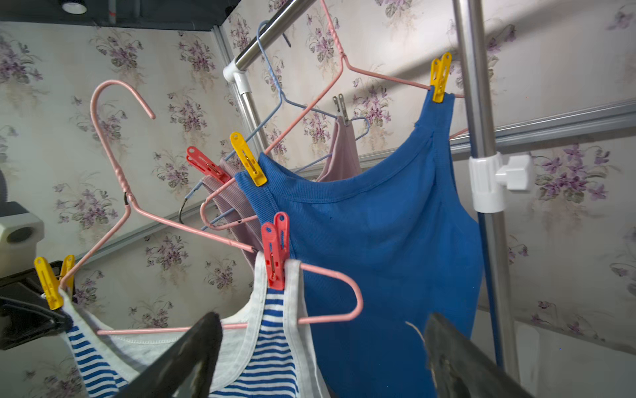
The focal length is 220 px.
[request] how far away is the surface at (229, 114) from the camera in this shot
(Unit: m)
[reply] 0.890 m.
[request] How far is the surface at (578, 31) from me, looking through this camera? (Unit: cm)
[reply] 34.0 cm.
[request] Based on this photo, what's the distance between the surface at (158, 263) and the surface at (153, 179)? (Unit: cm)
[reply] 25.6 cm.
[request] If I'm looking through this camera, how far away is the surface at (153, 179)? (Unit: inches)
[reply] 28.4 in.
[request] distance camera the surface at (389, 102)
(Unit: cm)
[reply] 56.8 cm.
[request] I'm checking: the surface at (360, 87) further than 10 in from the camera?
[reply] Yes.
